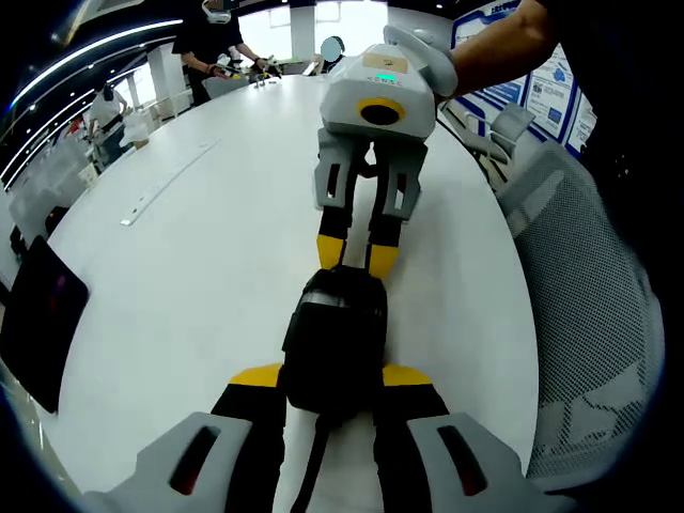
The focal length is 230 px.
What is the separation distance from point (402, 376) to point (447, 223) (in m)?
0.230

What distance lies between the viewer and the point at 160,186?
0.328m

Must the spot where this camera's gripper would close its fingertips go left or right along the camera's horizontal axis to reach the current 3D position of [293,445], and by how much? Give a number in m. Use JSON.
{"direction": "left", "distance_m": 0.035}

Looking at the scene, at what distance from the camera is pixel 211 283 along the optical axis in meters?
0.205

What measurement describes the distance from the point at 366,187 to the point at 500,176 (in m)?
2.541

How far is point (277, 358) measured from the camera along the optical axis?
0.166m

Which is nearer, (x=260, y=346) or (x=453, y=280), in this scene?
(x=260, y=346)

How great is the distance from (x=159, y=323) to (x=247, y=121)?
58.7 centimetres

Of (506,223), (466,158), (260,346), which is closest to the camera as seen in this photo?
(260,346)

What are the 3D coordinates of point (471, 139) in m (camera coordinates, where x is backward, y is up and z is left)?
(-1.453, 1.021, -1.134)

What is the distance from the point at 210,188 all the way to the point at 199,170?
94mm

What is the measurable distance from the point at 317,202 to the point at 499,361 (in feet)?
0.728

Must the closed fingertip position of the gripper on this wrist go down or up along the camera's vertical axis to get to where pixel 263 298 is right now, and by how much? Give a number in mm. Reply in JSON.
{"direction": "up", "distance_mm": 24}

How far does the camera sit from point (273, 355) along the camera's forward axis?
0.167m

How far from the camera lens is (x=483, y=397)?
14.1 cm

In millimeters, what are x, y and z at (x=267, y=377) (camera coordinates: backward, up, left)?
(-88, -52, 31)

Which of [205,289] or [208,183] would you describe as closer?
[205,289]

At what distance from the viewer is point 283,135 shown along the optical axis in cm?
43.1

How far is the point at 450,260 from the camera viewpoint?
0.748ft

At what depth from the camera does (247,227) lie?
0.829 ft

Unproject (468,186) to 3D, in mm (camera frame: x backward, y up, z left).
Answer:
(-324, 127, -225)

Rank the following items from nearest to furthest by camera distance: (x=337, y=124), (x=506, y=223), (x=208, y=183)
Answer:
(x=337, y=124)
(x=506, y=223)
(x=208, y=183)

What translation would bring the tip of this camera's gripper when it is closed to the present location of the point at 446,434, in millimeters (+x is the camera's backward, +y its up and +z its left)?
(67, 4, -31)

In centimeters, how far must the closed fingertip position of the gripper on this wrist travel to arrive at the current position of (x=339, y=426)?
5.9

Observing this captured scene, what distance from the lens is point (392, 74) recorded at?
85 millimetres

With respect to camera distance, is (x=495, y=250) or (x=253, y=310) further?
(x=495, y=250)

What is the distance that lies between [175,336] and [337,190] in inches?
7.84
